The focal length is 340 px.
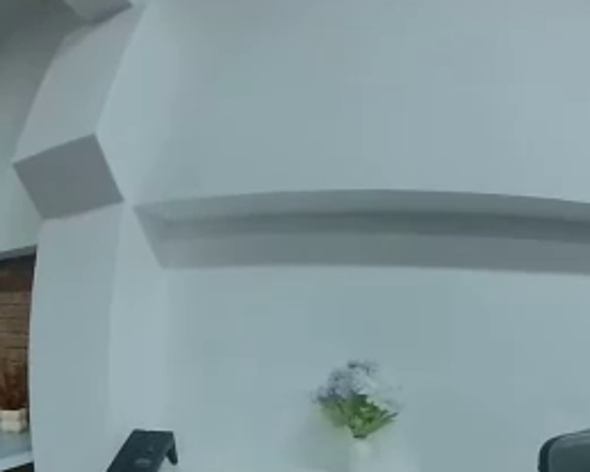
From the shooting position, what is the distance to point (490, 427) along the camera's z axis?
68.9 centimetres

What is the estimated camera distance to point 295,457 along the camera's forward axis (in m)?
0.831

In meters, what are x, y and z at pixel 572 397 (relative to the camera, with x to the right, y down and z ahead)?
(0.726, 0.404, 0.637)

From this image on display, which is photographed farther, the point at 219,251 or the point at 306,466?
the point at 219,251

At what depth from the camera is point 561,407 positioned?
0.641 m

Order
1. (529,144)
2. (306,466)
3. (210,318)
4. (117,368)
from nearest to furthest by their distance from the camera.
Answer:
(529,144)
(306,466)
(117,368)
(210,318)

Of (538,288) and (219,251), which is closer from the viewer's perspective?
(538,288)

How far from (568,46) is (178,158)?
1147mm

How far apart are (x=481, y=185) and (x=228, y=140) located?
66.3 cm

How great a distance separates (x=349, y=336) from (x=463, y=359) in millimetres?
315

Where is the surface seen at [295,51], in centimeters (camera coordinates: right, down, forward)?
(-2.3, -53.6, 103.1)

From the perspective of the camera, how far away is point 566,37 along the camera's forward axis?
0.807 metres

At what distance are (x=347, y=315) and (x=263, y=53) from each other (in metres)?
0.807

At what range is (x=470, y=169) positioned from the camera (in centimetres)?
76.5

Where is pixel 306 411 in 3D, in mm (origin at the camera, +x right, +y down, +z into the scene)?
(9, 464, 860)

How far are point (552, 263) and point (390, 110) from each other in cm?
60.2

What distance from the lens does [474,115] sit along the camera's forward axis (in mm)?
804

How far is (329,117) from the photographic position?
0.918m

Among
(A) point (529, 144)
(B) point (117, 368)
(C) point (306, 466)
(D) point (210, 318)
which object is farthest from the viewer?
(D) point (210, 318)

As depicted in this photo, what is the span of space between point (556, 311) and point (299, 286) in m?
0.726

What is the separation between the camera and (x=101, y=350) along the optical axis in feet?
2.974

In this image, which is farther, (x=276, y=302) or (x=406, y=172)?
(x=276, y=302)

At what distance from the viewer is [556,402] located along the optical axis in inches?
25.57
